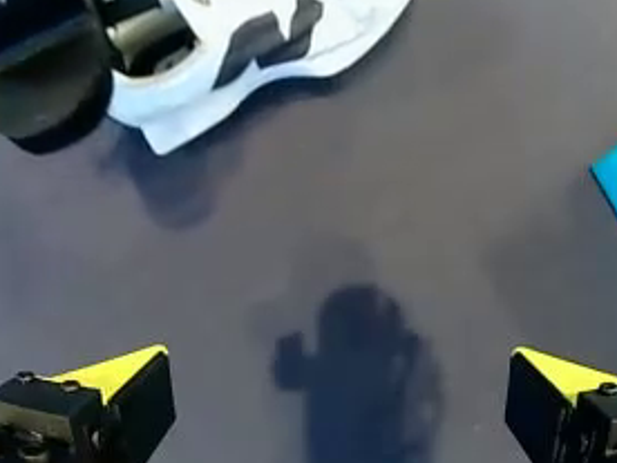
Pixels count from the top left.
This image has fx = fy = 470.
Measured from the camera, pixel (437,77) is 0.40 meters away.
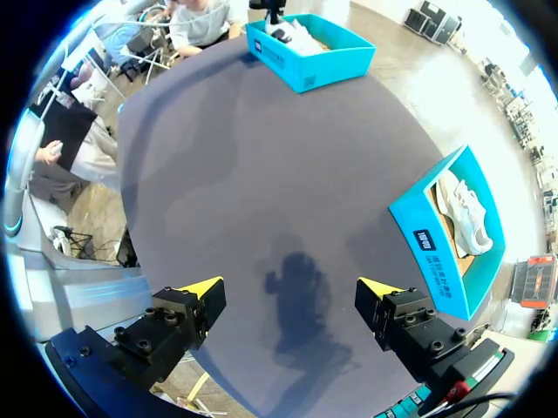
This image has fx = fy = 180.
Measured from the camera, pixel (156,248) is 0.38 meters away.
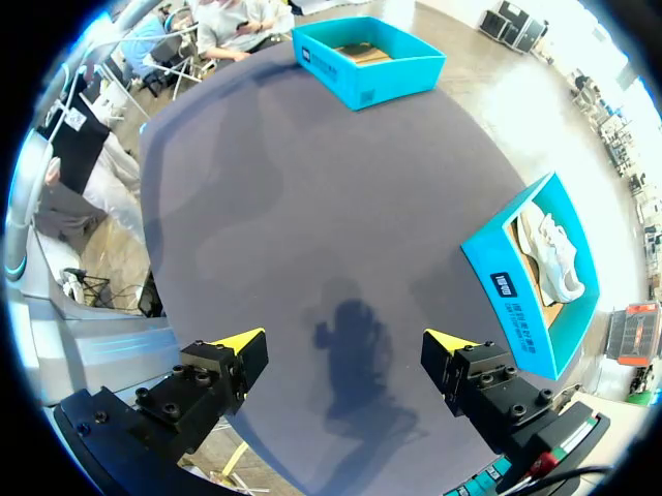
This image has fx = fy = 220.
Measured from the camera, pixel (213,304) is 0.38 meters away.
